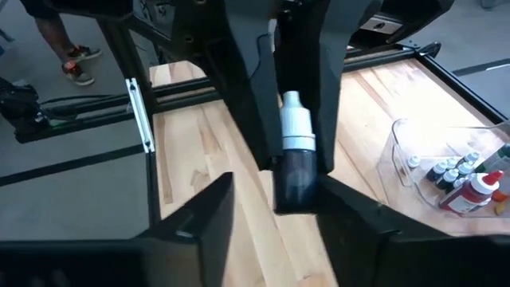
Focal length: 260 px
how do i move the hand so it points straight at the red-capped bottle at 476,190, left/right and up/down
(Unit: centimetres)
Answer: 31.6 cm right and 14.4 cm down should do it.
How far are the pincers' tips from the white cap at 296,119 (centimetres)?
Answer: It's 2.9 cm.
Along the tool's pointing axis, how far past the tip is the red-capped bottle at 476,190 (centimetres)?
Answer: 23.2 cm along the approach axis.
